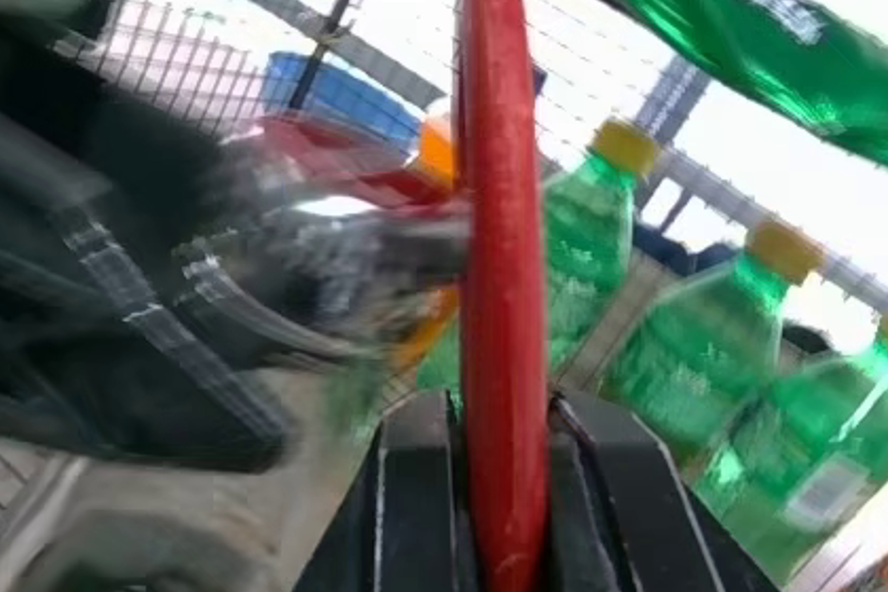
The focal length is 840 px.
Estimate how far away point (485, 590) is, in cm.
6.7
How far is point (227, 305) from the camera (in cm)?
8.2
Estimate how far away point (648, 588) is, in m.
0.06
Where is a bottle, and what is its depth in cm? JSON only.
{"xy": [823, 440], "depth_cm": 33.2}
